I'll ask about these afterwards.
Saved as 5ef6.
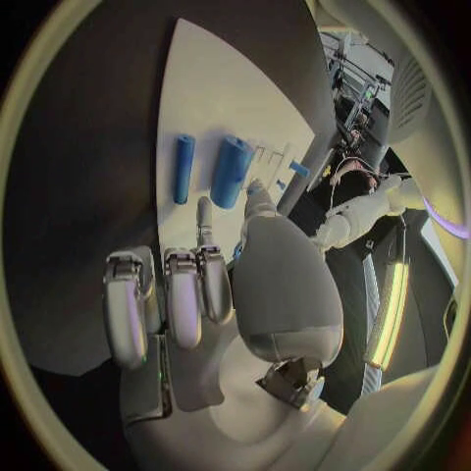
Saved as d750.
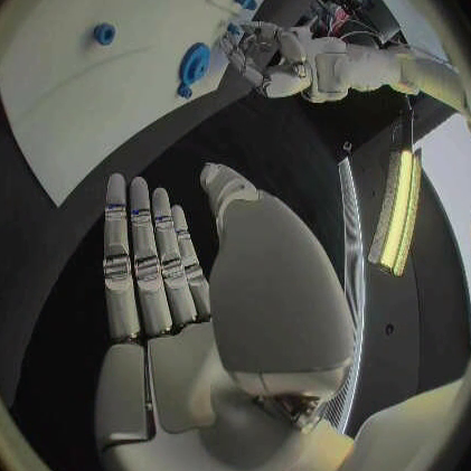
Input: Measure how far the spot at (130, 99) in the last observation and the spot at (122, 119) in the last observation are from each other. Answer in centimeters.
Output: 2.4
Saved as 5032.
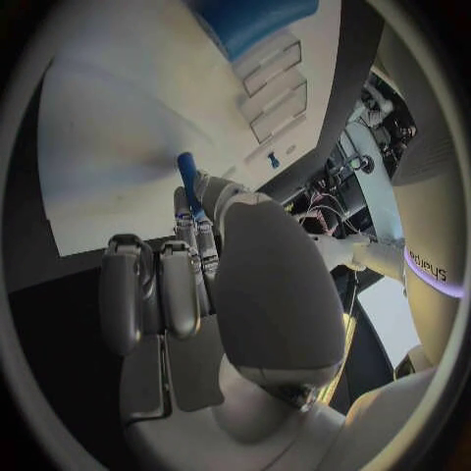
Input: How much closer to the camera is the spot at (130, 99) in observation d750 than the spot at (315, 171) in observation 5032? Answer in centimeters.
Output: 38.2
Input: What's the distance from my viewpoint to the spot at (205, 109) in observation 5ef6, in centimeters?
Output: 8.9
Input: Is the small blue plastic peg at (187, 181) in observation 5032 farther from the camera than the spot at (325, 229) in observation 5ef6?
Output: nope
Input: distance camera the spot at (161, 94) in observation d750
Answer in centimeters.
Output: 16.8
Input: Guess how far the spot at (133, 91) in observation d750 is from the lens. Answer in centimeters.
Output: 11.8
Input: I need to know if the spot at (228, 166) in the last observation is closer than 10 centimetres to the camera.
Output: nope
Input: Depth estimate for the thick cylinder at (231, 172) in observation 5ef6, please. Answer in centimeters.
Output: 12.2
